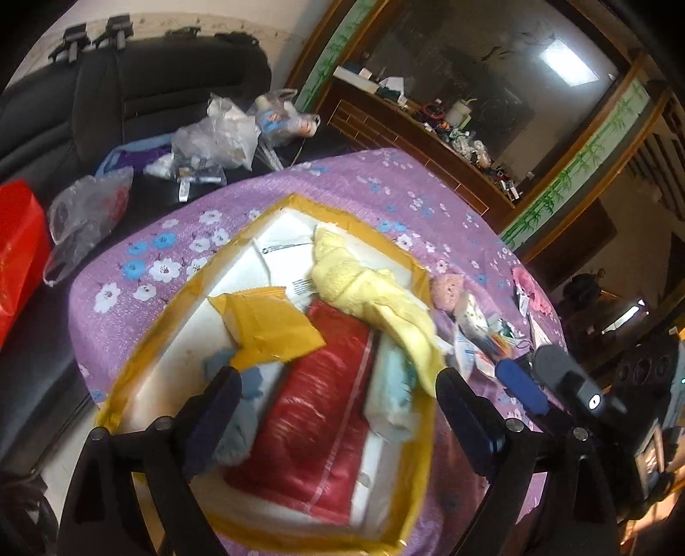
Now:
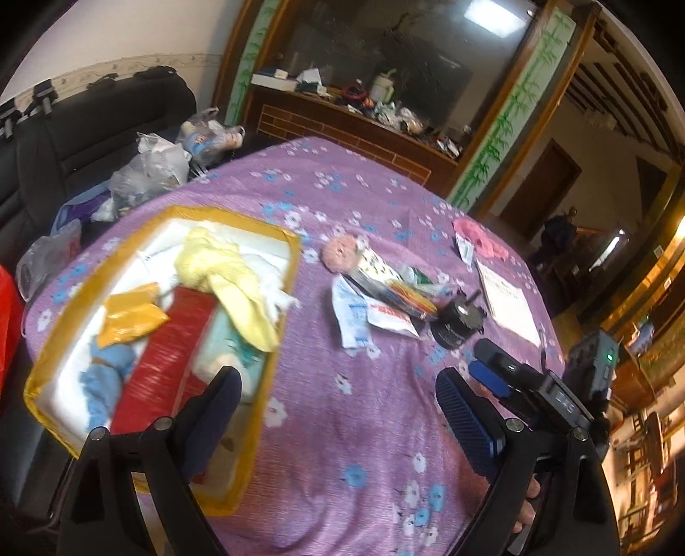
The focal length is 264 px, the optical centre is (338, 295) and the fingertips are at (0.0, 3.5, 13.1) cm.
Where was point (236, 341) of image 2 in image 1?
[409, 385]
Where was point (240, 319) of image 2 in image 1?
[422, 364]
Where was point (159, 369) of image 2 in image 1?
[315, 407]
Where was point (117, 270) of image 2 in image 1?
[231, 258]
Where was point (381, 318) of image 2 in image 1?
[483, 366]
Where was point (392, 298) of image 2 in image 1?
[490, 347]
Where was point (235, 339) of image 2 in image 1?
[408, 383]
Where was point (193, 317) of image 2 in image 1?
[347, 347]
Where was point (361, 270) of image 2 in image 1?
[467, 315]
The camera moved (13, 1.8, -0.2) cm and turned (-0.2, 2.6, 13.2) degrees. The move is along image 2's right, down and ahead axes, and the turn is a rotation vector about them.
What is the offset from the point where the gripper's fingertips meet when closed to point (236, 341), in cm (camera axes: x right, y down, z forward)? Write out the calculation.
In image 1: (409, 385)
Lens distortion: too large to triangulate
Depth by eye: about 17.9 cm
Right of the camera: about -7.4 cm
Down from the camera: about 3.3 cm
Offset = (right, down, depth) - fingertips = (-7.4, 3.3, 17.9) - (0.0, 3.5, 13.1) = (-7.4, -0.2, 4.8) cm
Between the fingers? no
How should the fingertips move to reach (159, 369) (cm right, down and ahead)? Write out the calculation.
In image 1: (315, 407)
Lens distortion: too large to triangulate
Depth by eye: about 16.1 cm
Right of the camera: about -13.5 cm
Down from the camera: about 5.7 cm
Offset = (right, down, depth) - fingertips = (-13.5, 5.7, 16.1) - (0.0, 3.5, 13.1) = (-13.5, 2.2, 3.0) cm
Between the fingers? no
